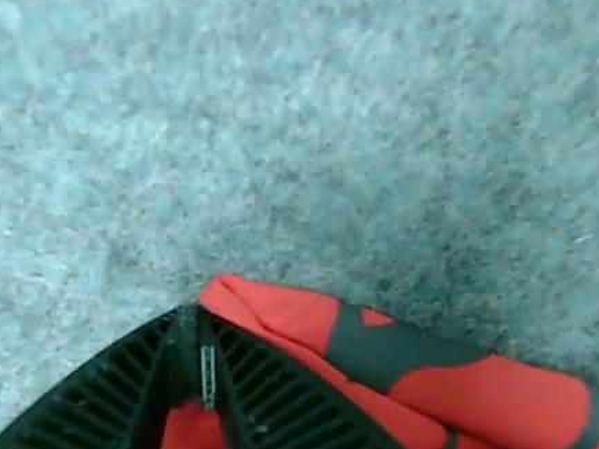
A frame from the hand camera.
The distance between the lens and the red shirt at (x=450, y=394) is 12.4 cm.
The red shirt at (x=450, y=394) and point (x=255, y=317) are 4.0 cm apart.
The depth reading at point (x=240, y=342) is 11.4 cm.
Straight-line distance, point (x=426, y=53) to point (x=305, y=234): 3.9 cm.
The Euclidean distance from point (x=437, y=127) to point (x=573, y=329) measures 5.4 cm.
